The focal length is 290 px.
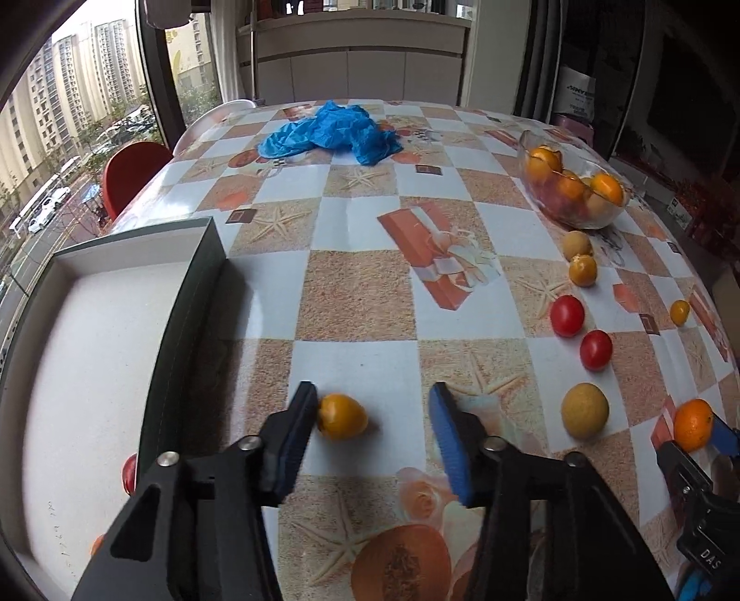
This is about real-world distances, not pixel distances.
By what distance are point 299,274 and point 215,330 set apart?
0.061m

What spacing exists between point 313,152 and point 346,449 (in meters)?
0.293

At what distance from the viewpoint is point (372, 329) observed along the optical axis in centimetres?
14.8

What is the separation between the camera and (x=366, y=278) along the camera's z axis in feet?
0.551

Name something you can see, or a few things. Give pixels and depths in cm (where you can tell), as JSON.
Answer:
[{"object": "dark-walled white box", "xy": [185, 324], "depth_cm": 12.4}, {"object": "small yellow fruit", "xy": [341, 415], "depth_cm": 10.5}, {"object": "red fruit", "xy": [130, 472]}]

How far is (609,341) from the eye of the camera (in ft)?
0.396

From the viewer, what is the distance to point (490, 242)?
189 mm

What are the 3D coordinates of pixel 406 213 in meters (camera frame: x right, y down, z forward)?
(0.025, -0.077, 0.205)

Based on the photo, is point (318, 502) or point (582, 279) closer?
point (318, 502)

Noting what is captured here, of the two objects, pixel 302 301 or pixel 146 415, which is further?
pixel 302 301

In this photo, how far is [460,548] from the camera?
3.40 inches

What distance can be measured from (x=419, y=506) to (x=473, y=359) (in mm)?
76

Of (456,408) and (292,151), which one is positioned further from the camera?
(292,151)

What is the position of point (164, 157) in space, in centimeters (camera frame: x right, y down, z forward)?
(-67.7, -51.6, 63.6)

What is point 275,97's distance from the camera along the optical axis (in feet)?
3.617

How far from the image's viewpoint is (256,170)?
25.5 centimetres

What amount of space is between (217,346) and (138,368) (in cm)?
5.7

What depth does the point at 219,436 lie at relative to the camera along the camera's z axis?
0.370ft
